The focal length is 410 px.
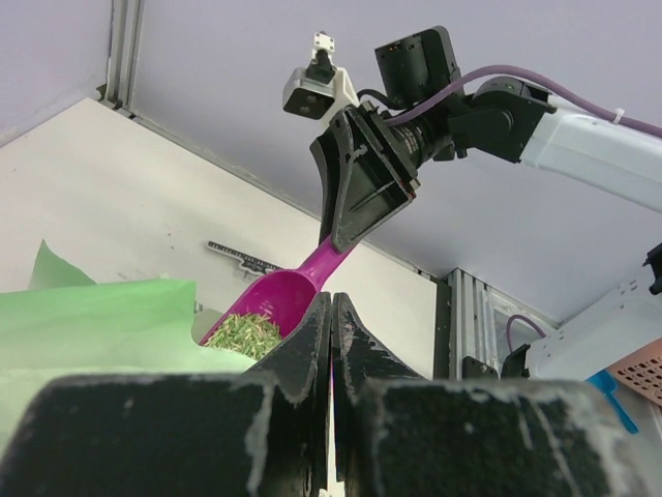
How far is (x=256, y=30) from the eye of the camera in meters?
0.613

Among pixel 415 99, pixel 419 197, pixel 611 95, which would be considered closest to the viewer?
pixel 415 99

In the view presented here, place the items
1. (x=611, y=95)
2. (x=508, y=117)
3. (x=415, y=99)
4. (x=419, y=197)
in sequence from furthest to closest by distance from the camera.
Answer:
(x=419, y=197), (x=611, y=95), (x=415, y=99), (x=508, y=117)

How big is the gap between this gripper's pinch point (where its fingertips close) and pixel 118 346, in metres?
0.129

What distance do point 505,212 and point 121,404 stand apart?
0.779 metres

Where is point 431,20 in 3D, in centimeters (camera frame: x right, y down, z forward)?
(13.2, -31.7, 55.8)

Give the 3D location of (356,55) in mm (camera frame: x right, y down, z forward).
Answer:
(29, -290, 607)

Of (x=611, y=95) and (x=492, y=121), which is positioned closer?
(x=492, y=121)

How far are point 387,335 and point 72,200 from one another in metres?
0.493

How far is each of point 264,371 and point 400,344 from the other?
60.2 centimetres

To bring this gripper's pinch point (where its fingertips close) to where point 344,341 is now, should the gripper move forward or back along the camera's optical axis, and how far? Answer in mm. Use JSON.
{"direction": "back", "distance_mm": 53}

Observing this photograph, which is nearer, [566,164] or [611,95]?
[566,164]

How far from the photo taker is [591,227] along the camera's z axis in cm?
72.1

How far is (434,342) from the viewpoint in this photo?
69.7cm

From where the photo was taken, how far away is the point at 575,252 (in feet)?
2.499

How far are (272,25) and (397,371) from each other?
2.116 feet

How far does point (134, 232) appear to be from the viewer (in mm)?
550

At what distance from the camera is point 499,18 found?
54.0 cm

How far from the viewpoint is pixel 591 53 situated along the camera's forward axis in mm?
545

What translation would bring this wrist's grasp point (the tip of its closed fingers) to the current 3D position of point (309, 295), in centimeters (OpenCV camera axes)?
(-1.9, 1.8, 16.8)

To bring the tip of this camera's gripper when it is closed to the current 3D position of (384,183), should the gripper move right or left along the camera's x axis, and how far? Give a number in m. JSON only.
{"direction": "right", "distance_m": 0.043}

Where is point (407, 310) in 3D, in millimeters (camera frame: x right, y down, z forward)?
(122, 109, 706)

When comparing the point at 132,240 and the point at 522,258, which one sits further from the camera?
the point at 522,258

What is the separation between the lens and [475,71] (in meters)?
0.370

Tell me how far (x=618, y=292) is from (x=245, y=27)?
0.618 meters

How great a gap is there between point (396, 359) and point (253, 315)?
242 mm

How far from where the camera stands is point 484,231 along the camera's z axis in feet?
2.531
